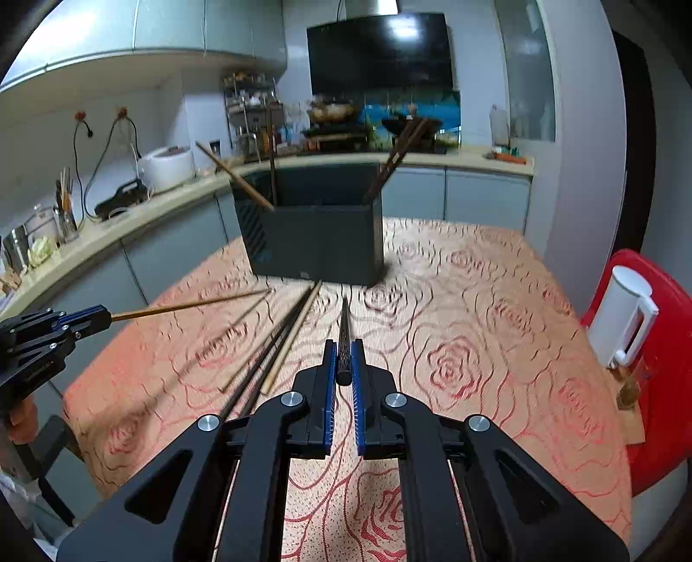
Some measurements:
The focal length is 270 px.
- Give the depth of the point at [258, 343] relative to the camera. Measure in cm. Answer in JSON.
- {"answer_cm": 28.6}
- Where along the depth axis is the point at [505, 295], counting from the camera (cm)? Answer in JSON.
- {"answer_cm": 31.8}
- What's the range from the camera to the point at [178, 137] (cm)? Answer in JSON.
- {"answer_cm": 106.2}
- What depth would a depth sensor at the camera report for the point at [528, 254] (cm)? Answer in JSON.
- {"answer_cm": 40.9}
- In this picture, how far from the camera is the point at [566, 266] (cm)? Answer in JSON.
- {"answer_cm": 71.8}
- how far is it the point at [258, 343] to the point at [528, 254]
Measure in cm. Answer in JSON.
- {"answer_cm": 47.3}
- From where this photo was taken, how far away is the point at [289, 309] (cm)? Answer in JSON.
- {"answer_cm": 33.8}
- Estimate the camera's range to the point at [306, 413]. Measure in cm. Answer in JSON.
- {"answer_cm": 7.3}
